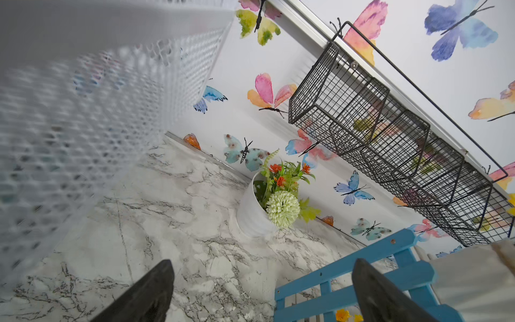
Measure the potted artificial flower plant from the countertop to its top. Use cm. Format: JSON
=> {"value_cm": 18.5}
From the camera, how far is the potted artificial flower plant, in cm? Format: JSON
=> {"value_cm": 34.1}
